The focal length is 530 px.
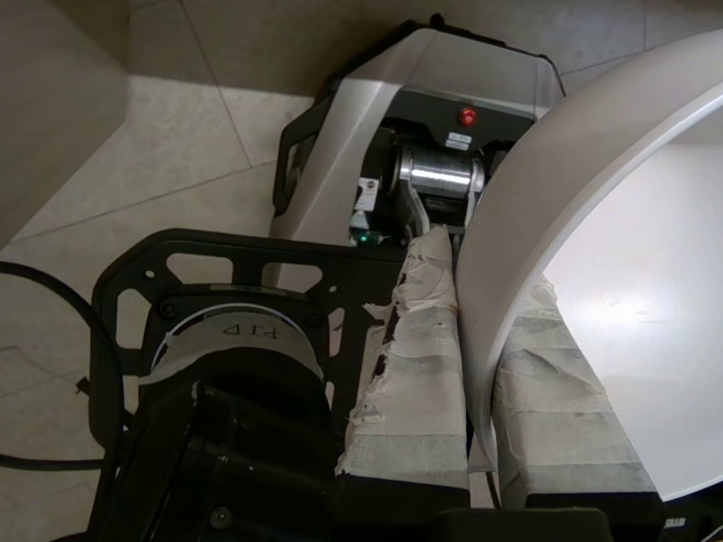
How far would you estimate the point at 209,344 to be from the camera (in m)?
0.25

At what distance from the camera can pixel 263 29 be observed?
101.8 cm

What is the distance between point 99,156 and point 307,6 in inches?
19.44

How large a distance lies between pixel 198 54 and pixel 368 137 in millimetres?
384

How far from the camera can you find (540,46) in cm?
108.6

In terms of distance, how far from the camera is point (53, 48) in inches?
25.54

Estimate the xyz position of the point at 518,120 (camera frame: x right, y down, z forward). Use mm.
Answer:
(274, -263, 902)

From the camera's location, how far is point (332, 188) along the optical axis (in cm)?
91.9

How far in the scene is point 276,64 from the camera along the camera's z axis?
3.443ft

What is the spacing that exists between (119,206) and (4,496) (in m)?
0.90

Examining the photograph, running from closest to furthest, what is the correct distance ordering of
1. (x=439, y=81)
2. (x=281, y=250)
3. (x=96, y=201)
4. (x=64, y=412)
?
(x=281, y=250)
(x=439, y=81)
(x=96, y=201)
(x=64, y=412)

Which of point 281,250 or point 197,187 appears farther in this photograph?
point 197,187

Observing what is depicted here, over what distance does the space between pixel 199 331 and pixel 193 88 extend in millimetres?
898

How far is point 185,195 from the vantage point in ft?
3.77

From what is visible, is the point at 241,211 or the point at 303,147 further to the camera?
the point at 241,211

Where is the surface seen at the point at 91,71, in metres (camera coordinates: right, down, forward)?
(-0.375, -0.281, 0.795)

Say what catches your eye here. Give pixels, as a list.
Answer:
- dish [715, 259]

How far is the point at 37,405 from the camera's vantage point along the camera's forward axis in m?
1.35
